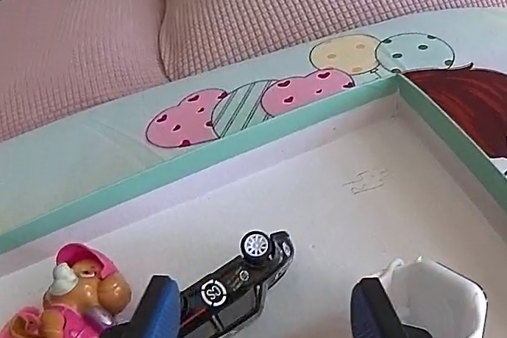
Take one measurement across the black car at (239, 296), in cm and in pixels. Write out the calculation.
True size ≈ 2.5 cm
Edge pixels: (216, 270), (256, 315)
Size in the image = √((256 − 216)² + (315 − 270)²) = 60 px
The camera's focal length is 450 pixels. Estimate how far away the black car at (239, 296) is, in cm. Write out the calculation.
Depth = focal length × true size / size in the image = 450 × 2.5 / 60 = 18.8 cm
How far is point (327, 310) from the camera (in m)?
0.192
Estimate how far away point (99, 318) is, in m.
0.175
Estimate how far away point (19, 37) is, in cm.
51.8
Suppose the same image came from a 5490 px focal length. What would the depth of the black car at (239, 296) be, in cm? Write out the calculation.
Depth = focal length × true size / size in the image = 5490 × 2.5 / 60 = 228.8 cm
